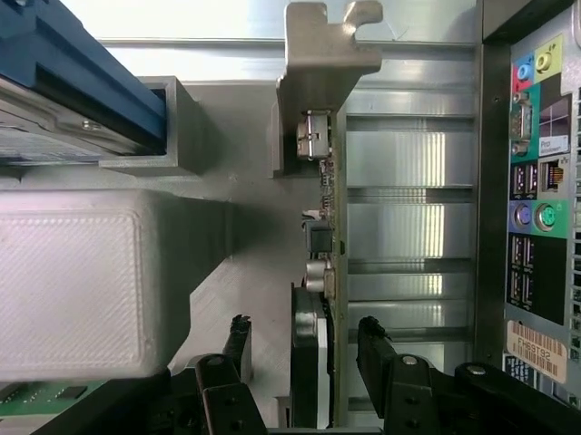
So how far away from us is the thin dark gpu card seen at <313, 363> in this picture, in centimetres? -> 11.7
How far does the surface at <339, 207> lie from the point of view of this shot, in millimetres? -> 113
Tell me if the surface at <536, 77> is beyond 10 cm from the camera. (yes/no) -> Yes
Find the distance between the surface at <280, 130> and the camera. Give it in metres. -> 0.147
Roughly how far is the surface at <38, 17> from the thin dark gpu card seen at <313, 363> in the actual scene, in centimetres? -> 11.5
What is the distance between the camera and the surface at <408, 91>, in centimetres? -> 19.6
